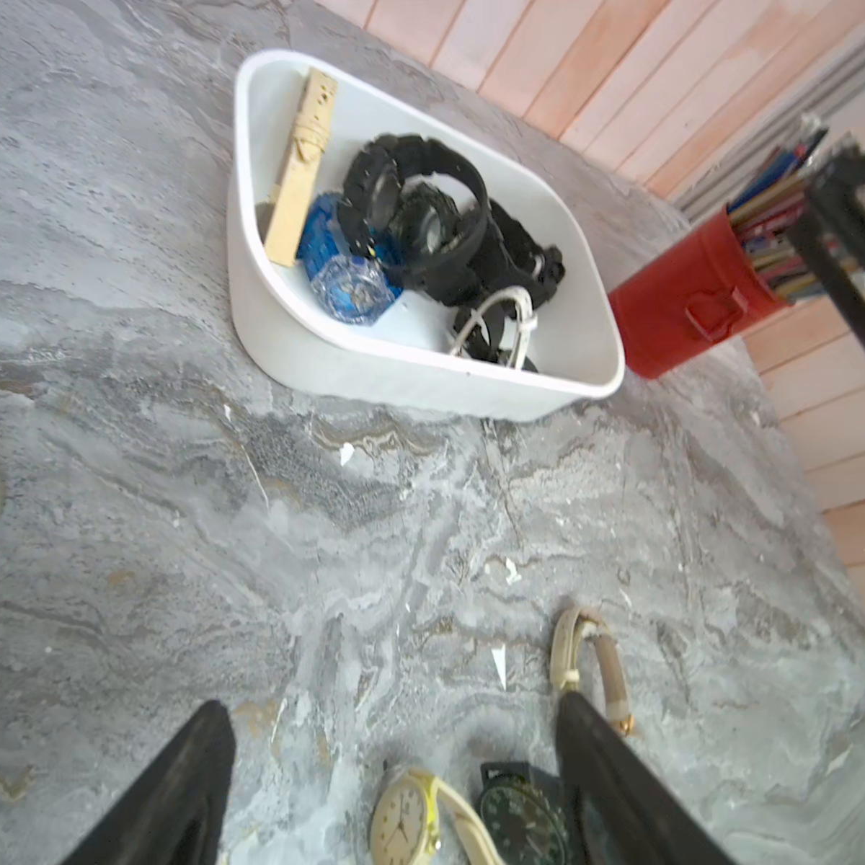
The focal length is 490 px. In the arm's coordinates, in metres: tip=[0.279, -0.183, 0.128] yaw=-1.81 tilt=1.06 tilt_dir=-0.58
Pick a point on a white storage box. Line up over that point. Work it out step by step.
White storage box: at (384, 362)
Going straight down, the gripper lands at: (237, 719)
Offset right in the image ~ 0.027 m
Offset up in the image ~ 0.124 m
Image right, in the arm's axes = (cos(yaw), sin(yaw)) = (cos(-1.81), sin(-1.81)) = (-0.237, -0.972)
Image up, in the arm's axes = (-sin(yaw), cos(yaw)) = (0.972, -0.237)
Move = offset right * image right + offset up * image up = 0.027 * (-0.237, -0.972) + 0.124 * (0.972, -0.237) = (0.114, -0.056) m
Target = tip + move = (0.279, -0.183) + (0.114, -0.056) = (0.393, -0.239) m
Length of the move = sqrt(0.114**2 + (-0.056)**2) = 0.127 m
Lined up before moving (within 0.02 m)? 0.127 >= 0.02, so no
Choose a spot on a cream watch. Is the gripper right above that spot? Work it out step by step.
Cream watch: at (403, 833)
Going straight down, the gripper lands at: (237, 719)
Offset right in the image ~ 0.063 m
Offset up in the image ~ -0.036 m
Image right, in the arm's axes = (cos(yaw), sin(yaw)) = (cos(-1.81), sin(-1.81)) = (-0.237, -0.972)
Image up, in the arm's axes = (-sin(yaw), cos(yaw)) = (0.972, -0.237)
Move = offset right * image right + offset up * image up = 0.063 * (-0.237, -0.972) + (-0.036) * (0.972, -0.237) = (-0.050, -0.053) m
Target = tip + move = (0.279, -0.183) + (-0.050, -0.053) = (0.229, -0.236) m
Length of the move = sqrt((-0.050)**2 + (-0.053)**2) = 0.073 m
Lined up (within 0.02 m)? 0.073 >= 0.02, so no
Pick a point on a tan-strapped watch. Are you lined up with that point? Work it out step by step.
Tan-strapped watch: at (581, 623)
Going straight down, the gripper lands at: (237, 719)
Offset right in the image ~ 0.189 m
Offset up in the image ~ 0.045 m
Image right, in the arm's axes = (cos(yaw), sin(yaw)) = (cos(-1.81), sin(-1.81)) = (-0.237, -0.972)
Image up, in the arm's axes = (-sin(yaw), cos(yaw)) = (0.972, -0.237)
Move = offset right * image right + offset up * image up = 0.189 * (-0.237, -0.972) + 0.045 * (0.972, -0.237) = (-0.001, -0.194) m
Target = tip + move = (0.279, -0.183) + (-0.001, -0.194) = (0.278, -0.377) m
Length of the move = sqrt((-0.001)**2 + (-0.194)**2) = 0.194 m
Lined up (within 0.02 m)? 0.194 >= 0.02, so no
